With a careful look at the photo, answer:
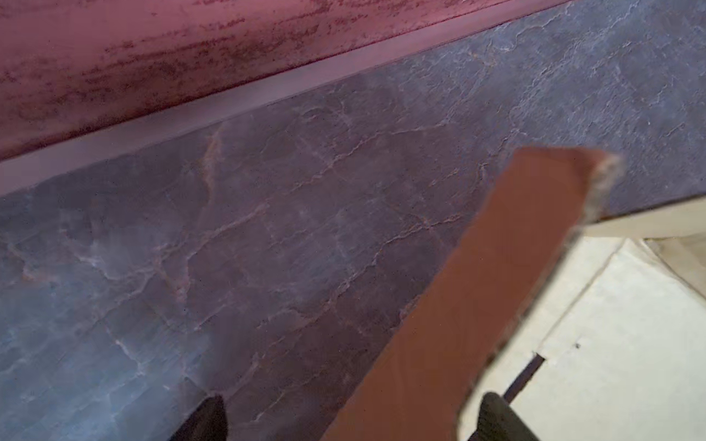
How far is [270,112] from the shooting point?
0.26 m

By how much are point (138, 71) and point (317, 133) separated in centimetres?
11.6

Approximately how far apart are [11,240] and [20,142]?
0.06 m

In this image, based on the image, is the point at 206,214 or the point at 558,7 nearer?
the point at 206,214

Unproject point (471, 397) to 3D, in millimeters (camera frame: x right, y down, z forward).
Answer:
(31, 43, 98)

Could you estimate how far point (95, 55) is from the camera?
0.633 feet

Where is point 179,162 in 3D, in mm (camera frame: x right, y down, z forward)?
(-111, -35, 236)

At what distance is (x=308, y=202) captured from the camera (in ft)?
0.82

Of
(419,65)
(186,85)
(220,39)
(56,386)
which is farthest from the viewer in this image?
(419,65)

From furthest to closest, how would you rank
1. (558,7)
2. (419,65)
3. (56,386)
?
1. (558,7)
2. (419,65)
3. (56,386)

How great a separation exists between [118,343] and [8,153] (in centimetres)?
13.5

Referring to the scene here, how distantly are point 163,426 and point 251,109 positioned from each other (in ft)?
0.61

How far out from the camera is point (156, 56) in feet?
0.70

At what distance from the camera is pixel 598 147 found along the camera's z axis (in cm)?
33.6

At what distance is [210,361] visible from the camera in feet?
0.70

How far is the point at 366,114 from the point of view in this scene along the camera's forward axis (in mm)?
281

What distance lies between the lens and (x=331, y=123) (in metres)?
0.27

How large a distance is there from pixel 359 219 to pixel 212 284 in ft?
0.33

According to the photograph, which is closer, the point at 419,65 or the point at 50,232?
the point at 50,232

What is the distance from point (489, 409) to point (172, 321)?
7.18 inches

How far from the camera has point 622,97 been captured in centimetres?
36.3

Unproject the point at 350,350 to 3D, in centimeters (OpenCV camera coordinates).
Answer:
(-0.2, 7.5, 23.3)

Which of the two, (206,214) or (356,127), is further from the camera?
(356,127)
